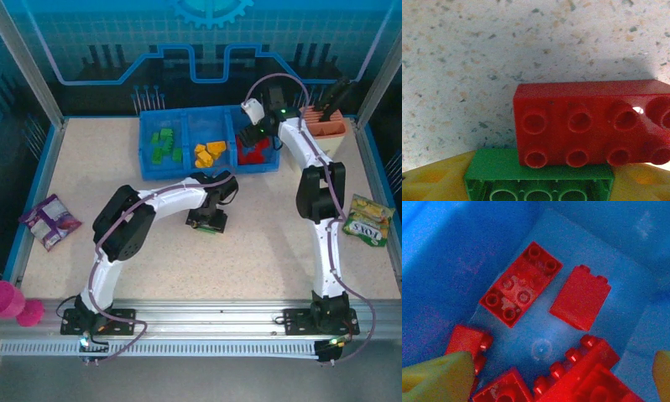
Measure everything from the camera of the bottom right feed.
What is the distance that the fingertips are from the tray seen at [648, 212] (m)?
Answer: 0.100
